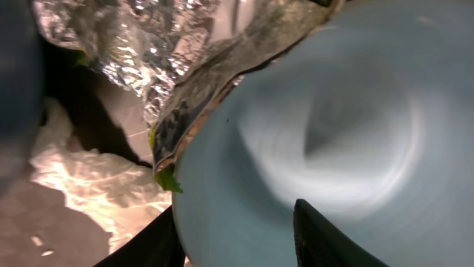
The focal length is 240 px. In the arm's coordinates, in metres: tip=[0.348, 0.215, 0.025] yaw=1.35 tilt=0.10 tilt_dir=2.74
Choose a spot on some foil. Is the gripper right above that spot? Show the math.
Foil: at (152, 41)
Going straight down, the gripper lands at: (234, 220)
Gap right in the picture ≈ -0.031 m
Gap up in the picture ≈ 0.066 m
Picture right, in the arm's axes = (cos(yaw), sin(yaw)) = (cos(1.35), sin(1.35)) = (0.219, 0.976)
Picture up, in the arm's axes = (-sin(yaw), cos(yaw)) = (-0.976, 0.219)
Move = gap right · picture right + gap up · picture up = -0.031 · (0.219, 0.976) + 0.066 · (-0.976, 0.219) = (-0.071, -0.016) m
New position = tip + move = (0.348, 0.215) + (-0.071, -0.016) = (0.277, 0.199) m
Length of the move = √((-0.071)² + (-0.016)²) = 0.073 m
Lined up (within 0.02 m)? 0.073 ≥ 0.02, so no
